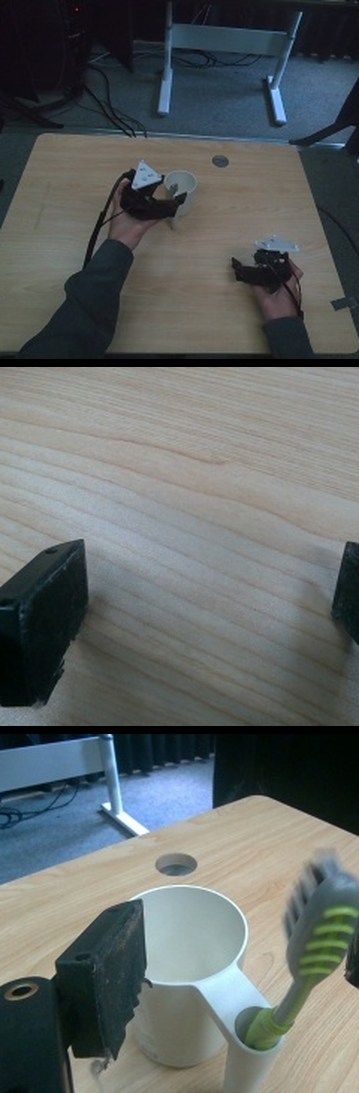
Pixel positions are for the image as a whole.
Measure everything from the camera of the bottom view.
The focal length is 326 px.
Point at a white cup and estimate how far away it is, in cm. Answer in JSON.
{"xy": [190, 964], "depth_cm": 23.0}
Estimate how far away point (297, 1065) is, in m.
0.221
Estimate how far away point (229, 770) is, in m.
1.395
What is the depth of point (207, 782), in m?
2.304
